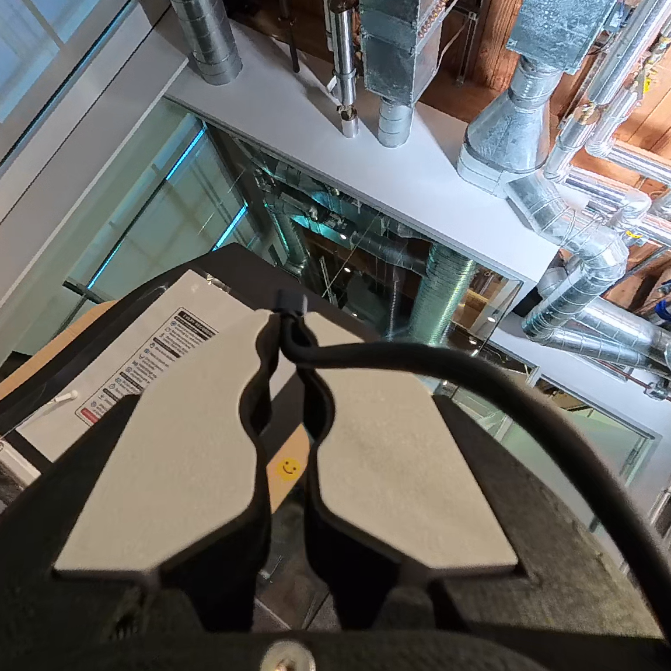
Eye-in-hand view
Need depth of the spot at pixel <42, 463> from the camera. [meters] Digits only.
0.466

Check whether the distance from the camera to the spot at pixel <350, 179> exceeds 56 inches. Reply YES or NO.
YES

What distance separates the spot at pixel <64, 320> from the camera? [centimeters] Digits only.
400.3

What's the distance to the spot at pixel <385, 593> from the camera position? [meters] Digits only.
0.069

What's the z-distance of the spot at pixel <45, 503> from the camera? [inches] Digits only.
2.7

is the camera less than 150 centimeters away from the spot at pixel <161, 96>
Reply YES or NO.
NO

